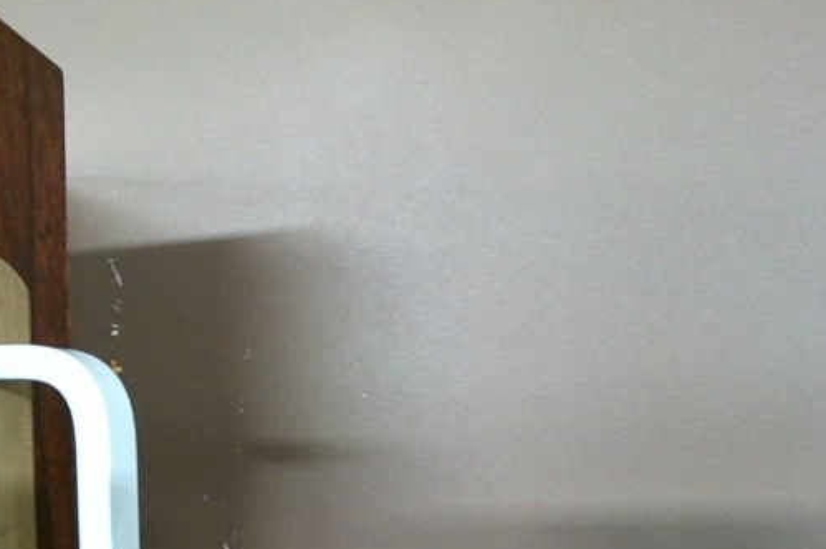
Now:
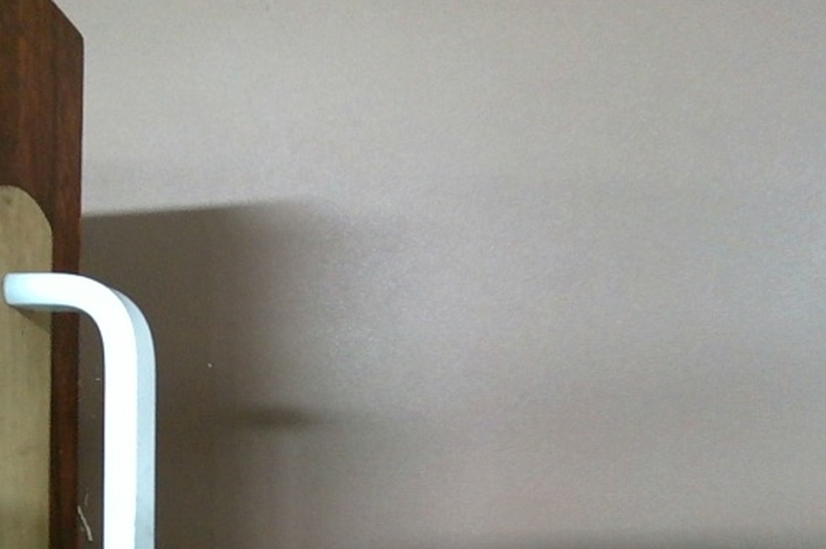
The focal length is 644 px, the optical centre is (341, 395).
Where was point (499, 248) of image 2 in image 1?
[695, 263]
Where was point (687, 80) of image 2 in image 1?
out of view
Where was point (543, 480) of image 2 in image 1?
[749, 519]
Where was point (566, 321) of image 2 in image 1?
[776, 343]
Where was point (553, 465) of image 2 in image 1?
[760, 502]
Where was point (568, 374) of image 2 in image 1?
[778, 402]
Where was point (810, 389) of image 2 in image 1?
out of view
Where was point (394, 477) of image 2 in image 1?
[576, 514]
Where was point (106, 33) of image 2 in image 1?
[245, 38]
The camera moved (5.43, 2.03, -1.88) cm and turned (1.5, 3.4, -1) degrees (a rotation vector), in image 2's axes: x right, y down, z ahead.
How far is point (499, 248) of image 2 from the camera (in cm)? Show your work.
Same point in image 1: (695, 263)
Lens distortion: small
With the camera's turn undone = (695, 263) rotated by (-1.5, -3.4, 1) degrees = (647, 290)
Disparity in x = 647 - 499 = 148 px
Pixels from centre = 647 - 341 = 306 px
Depth = (focal length × move right - pixels from centre × move ahead) / disparity = (644 × 5.43 - 306 × (-1.88)) / 148 = (3496.92 - (-575.28)) / 148 = 4072.2 / 148 = 27.5 cm
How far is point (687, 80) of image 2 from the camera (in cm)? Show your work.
Same point in image 1: out of view, so can't triangulate
Estimated depth ≈ 25.6 cm
